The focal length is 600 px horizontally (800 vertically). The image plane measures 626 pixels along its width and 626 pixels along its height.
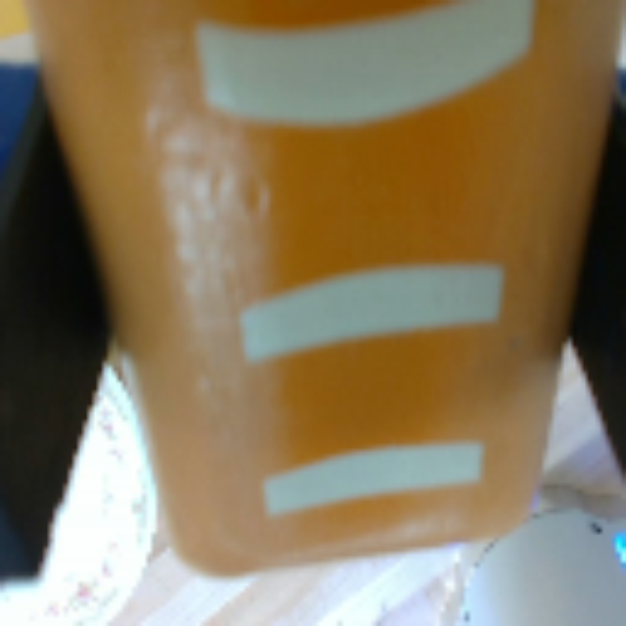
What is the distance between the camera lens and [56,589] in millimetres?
488

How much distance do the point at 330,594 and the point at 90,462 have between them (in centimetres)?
22.8

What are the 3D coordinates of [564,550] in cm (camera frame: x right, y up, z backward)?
(19.4, -13.8, -47.1)

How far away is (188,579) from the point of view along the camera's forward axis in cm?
52.1

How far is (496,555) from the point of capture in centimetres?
48.8

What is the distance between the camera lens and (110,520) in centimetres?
46.7

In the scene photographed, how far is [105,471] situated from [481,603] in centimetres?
30.1

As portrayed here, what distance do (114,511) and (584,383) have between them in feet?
1.195

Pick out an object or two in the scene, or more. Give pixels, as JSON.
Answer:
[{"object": "bread", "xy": [344, 271]}]

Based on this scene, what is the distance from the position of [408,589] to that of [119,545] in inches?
9.89

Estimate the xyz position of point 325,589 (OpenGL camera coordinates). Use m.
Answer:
(0.010, -0.185, -0.538)

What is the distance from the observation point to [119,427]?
43.1 cm

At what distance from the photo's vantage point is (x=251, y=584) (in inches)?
20.82

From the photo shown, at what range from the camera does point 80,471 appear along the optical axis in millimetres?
448

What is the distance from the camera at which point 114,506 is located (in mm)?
462
